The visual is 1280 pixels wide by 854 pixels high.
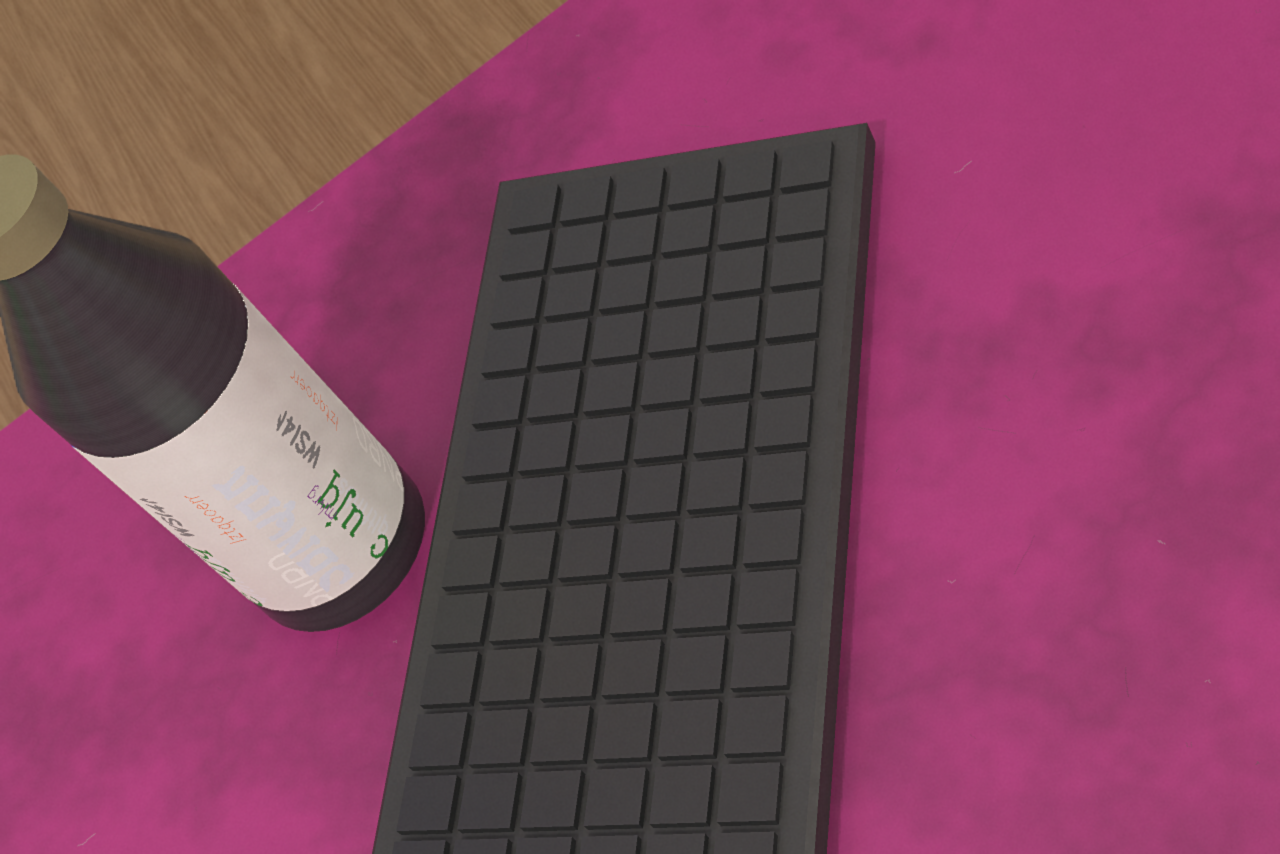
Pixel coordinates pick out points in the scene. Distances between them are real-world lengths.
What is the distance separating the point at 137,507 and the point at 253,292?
0.090m

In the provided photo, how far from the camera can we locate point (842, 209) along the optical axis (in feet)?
2.026

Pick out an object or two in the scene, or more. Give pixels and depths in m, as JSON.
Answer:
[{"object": "keyboard", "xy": [645, 514], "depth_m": 0.582}]

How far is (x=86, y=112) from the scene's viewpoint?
235.1cm

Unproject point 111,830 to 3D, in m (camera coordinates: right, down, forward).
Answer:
(-0.162, 0.124, 0.615)

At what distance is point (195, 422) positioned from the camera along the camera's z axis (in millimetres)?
538

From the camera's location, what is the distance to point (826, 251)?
24.06 inches

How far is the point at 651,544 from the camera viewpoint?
22.62 inches

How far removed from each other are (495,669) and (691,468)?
0.266 feet

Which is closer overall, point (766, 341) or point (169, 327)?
point (169, 327)

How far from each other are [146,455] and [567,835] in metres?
0.153

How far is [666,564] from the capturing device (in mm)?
569

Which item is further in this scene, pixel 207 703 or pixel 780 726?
pixel 207 703

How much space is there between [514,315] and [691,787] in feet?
0.594

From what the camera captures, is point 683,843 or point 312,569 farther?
point 312,569

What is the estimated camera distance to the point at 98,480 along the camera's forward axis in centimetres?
69.7

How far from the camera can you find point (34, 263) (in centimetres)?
50.1

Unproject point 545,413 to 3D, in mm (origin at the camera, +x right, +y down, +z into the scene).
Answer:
(-29, -4, 615)
